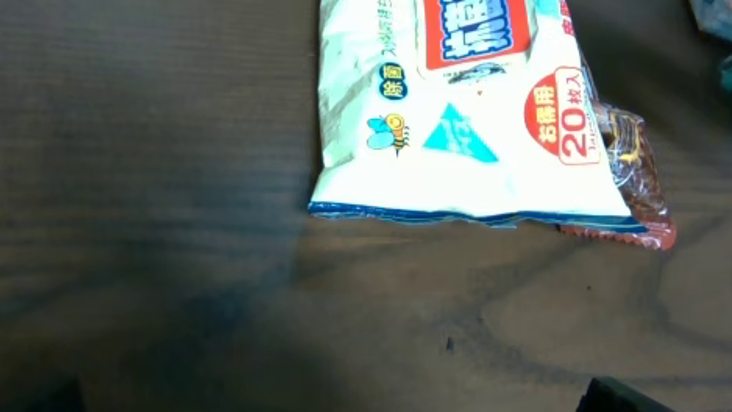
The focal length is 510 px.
* **spatial distance the surface at [550, 311] to the surface at [692, 141]:** 160 millimetres
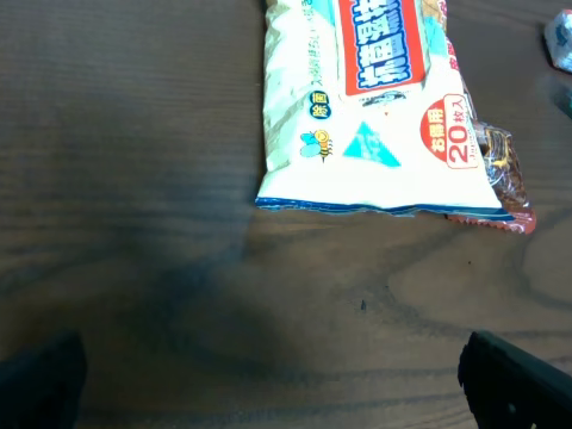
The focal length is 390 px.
* **spatial distance the surface at [408, 350] to the surface at [426, 123]:** 113 millimetres
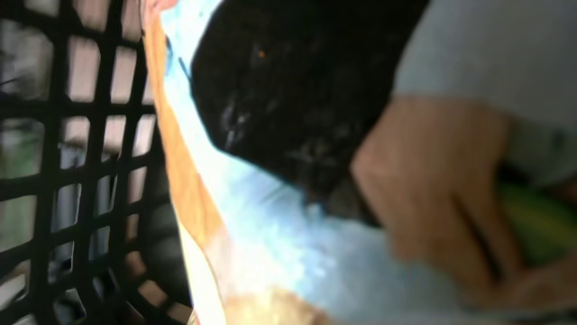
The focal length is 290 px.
* **spatial distance the surface at [136, 251] to the surface at [92, 33]:** 155 millimetres
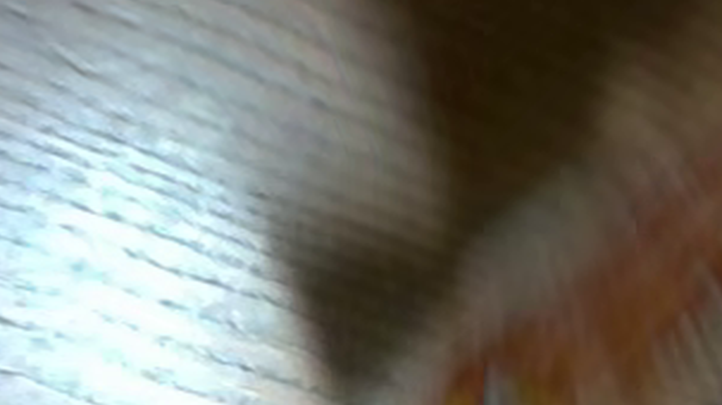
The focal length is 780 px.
* **spatial distance the surface at [322, 382] to the surface at [156, 153]:** 53 millimetres
